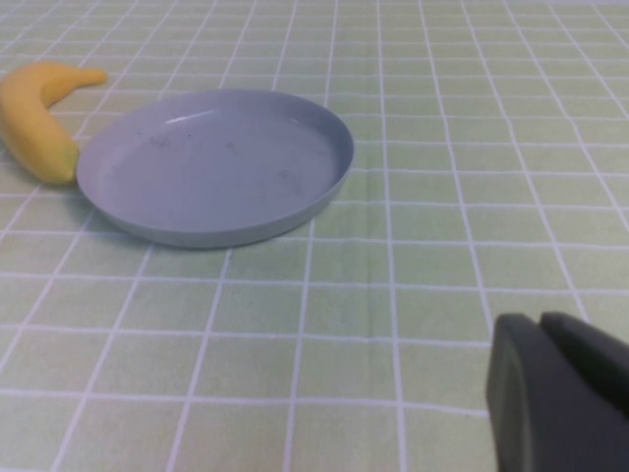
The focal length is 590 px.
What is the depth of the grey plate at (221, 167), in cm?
40.1
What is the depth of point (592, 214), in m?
0.387
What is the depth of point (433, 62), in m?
0.572
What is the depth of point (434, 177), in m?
0.420
